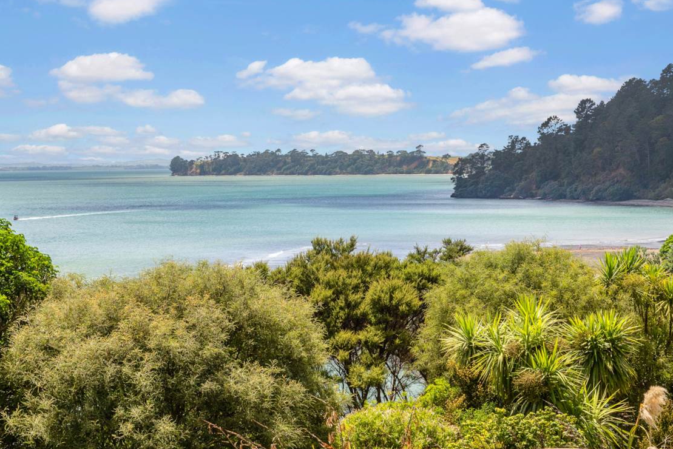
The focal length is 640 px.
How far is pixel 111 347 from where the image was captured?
1168 cm

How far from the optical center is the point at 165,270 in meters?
14.2

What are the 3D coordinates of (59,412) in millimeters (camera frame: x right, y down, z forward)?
(-4960, 3368, 11315)

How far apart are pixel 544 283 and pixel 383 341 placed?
6.44 metres

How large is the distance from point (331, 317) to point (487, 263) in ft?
20.0

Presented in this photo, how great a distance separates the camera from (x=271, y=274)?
2442cm

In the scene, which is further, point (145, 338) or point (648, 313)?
point (648, 313)

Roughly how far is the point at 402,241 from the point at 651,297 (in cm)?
5612

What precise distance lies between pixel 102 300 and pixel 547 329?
951 centimetres

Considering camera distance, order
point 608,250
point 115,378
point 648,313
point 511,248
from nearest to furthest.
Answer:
point 115,378 < point 648,313 < point 511,248 < point 608,250

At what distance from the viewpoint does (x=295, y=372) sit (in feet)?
46.2

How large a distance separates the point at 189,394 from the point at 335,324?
11587 mm

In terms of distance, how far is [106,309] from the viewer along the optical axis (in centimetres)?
1267

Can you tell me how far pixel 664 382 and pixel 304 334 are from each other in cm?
931

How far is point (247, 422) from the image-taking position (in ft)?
39.9

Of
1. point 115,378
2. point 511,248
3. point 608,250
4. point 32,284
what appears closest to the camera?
point 115,378

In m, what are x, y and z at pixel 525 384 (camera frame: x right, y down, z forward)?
(3.80, 3.24, 12.99)

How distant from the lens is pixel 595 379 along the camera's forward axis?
13.9 m

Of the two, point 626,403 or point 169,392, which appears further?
point 626,403

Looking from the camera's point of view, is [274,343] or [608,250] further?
[608,250]

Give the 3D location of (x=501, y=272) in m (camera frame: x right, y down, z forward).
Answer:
(4.99, 1.47, 19.46)

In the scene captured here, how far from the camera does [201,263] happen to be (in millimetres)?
14816

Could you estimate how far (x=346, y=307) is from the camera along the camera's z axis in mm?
23467
